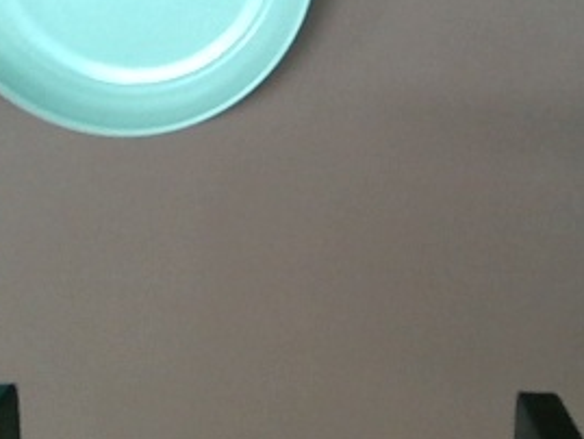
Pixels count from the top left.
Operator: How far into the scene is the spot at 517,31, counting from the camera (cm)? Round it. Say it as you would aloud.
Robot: forty-four centimetres
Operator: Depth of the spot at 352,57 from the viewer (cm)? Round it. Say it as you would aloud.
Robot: forty-four centimetres
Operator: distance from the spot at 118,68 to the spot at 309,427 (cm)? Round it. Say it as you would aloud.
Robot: twenty-five centimetres
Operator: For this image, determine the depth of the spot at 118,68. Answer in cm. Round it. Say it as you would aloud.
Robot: forty-five centimetres
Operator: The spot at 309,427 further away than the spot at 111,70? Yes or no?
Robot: yes
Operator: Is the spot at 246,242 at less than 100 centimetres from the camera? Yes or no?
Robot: yes
